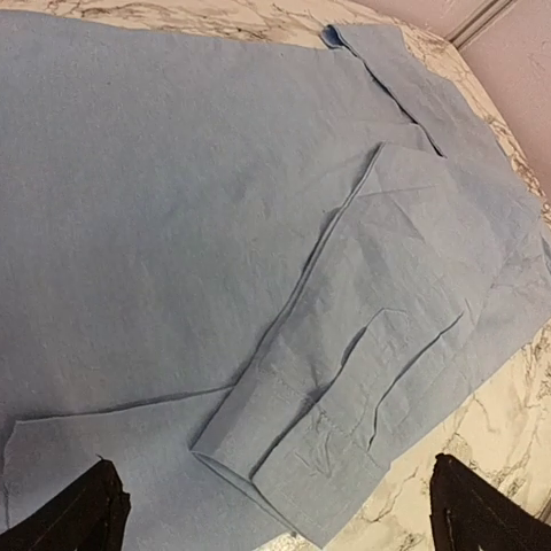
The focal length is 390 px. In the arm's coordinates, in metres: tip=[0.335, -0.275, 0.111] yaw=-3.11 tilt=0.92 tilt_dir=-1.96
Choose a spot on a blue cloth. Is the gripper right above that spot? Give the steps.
Blue cloth: at (212, 264)
Where the gripper would land: (181, 459)
Offset right in the picture ≈ 0.012 m
Offset up in the picture ≈ 0.106 m
Picture right, in the arm's axes = (cos(yaw), sin(yaw)) = (cos(-3.11), sin(-3.11)) = (-1.000, -0.032)
Picture up, in the arm's axes = (-sin(yaw), cos(yaw)) = (0.032, -1.000)
Move = offset right × picture right + offset up × picture up = 0.012 × (-1.000, -0.032) + 0.106 × (0.032, -1.000) = (-0.009, -0.106) m
New position = tip + move = (0.335, -0.275) + (-0.009, -0.106) = (0.326, -0.381) m
Distance to move = √((-0.009)² + (-0.106)²) = 0.106 m
Lined up (within 0.02 m)? 0.106 ≥ 0.02, so no
